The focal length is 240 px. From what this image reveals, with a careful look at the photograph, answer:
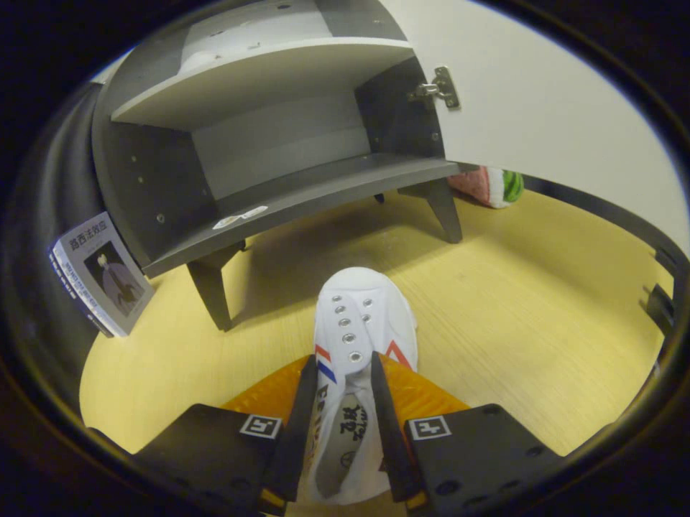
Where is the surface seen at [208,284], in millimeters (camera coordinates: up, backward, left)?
(-32, -230, 152)

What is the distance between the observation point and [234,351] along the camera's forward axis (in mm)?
218

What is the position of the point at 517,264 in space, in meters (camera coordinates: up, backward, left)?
(-0.006, -0.228, -0.206)

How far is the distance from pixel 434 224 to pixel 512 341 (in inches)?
9.38

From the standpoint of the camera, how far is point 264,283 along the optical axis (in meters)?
0.311

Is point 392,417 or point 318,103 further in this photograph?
point 318,103

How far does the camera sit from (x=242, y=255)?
40.2cm

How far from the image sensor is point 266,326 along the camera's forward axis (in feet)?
0.795

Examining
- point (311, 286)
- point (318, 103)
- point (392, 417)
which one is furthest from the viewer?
point (318, 103)

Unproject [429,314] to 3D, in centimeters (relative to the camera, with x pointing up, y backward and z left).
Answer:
(-6.0, -20.5, -7.9)

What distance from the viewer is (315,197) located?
0.195 metres

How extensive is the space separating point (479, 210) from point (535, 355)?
0.998ft

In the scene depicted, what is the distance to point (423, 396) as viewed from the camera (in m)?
0.085

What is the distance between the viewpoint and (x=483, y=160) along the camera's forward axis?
0.177 meters

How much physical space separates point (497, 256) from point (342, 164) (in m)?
0.280

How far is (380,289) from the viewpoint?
0.174 meters

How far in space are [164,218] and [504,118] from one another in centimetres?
35.6

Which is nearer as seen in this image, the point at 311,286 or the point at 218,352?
the point at 218,352

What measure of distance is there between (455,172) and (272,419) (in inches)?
10.67

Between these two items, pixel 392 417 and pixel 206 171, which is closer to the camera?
pixel 392 417

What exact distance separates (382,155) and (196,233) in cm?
31.1

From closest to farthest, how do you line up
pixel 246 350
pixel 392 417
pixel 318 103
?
pixel 392 417 → pixel 246 350 → pixel 318 103

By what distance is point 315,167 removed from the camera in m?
0.411
